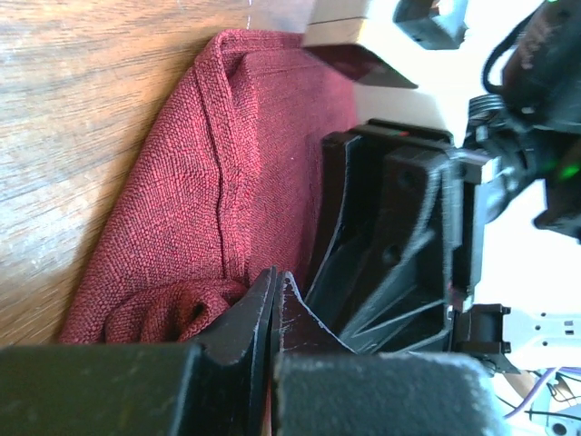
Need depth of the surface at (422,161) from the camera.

About 13.0 centimetres from the camera.

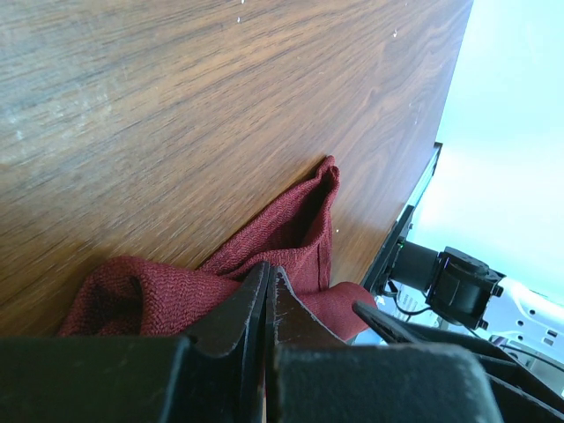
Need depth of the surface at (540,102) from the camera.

About 56.0 centimetres from the camera.

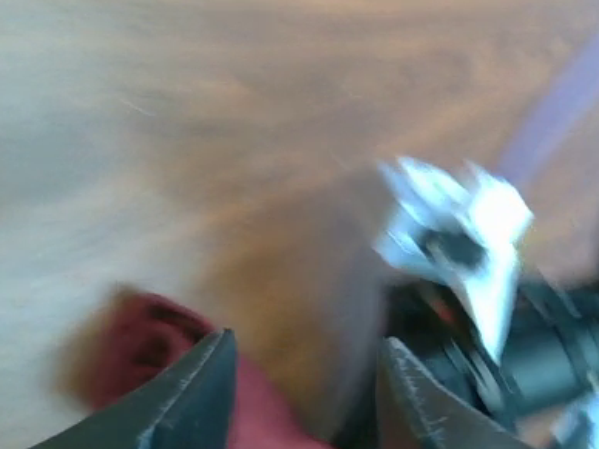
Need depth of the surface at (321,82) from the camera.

About 30.5 centimetres from the camera.

